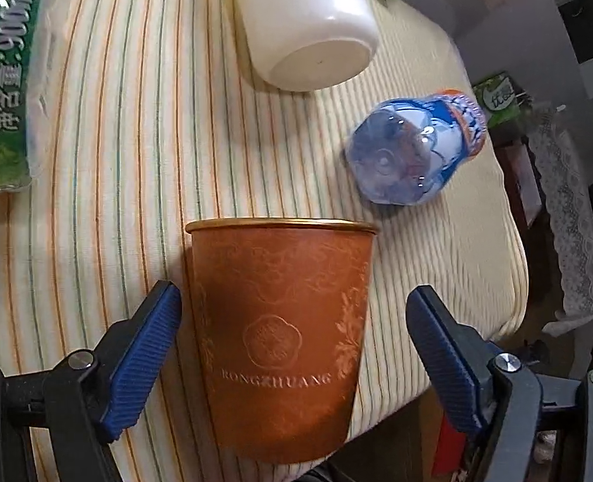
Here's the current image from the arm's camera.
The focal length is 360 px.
Q: How far from the blue-labelled bottle at <417, 151> is the striped cloth at <126, 71>?
A: 15.3 centimetres
Q: Which one's nearer, the striped cloth at <126, 71> or the blue-labelled bottle at <417, 151>?
A: the striped cloth
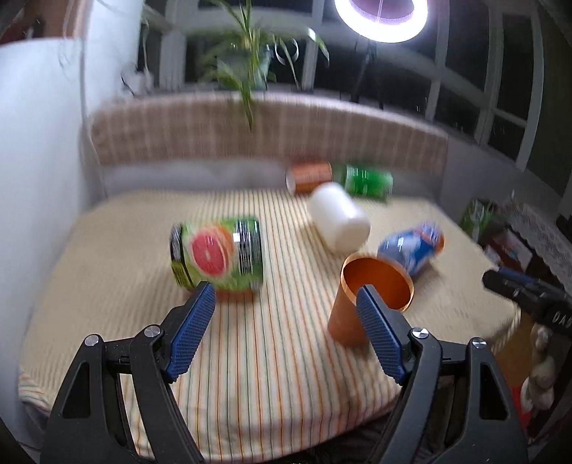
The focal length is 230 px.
Q: How far from the striped tablecloth at <267, 347> is the green grapefruit bottle at <217, 253>?
A: 10.8 centimetres
Q: Which one's nearer, the orange metal cup at <347, 316> or the white cup at <337, 221>?
A: the orange metal cup
